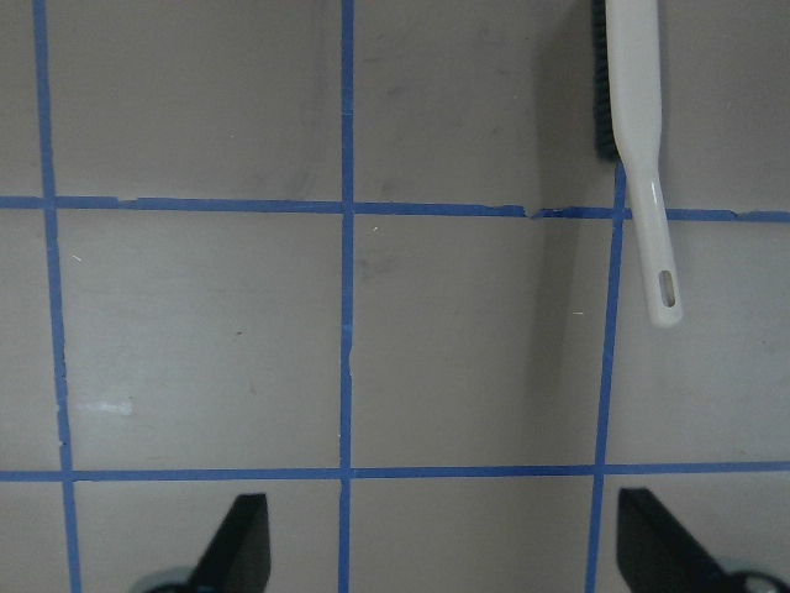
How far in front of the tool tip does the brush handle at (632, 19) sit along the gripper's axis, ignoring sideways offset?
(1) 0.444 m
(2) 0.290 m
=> 2
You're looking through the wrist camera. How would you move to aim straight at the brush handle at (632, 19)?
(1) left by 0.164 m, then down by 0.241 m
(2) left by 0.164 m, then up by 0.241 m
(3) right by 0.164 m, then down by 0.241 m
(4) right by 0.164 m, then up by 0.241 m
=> 4
